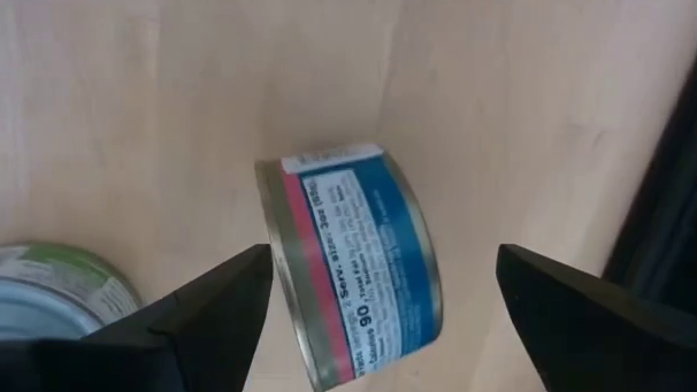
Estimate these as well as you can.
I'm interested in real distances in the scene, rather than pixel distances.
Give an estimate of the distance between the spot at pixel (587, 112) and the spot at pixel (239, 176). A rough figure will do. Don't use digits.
eighteen centimetres
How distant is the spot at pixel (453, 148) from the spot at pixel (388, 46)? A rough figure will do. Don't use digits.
six centimetres
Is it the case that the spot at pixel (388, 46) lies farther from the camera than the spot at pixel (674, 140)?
no
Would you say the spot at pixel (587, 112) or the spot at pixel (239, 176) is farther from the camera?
the spot at pixel (587, 112)
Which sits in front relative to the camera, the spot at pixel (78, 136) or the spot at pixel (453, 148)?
the spot at pixel (78, 136)
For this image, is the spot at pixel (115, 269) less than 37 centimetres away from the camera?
yes
